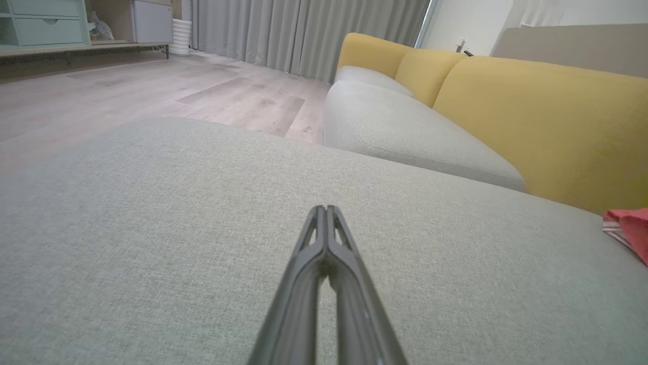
hey which is further back, pixel (x=160, y=192) or pixel (x=377, y=42)
Answer in a sentence.

Pixel (x=377, y=42) is further.

Could you estimate how far pixel (x=435, y=272) is from the camera? Tell me briefly.

Looks like 224 mm.

Is the gap between the camera and pixel (x=286, y=84) smaller than 6200 mm? (yes/no)

Yes.

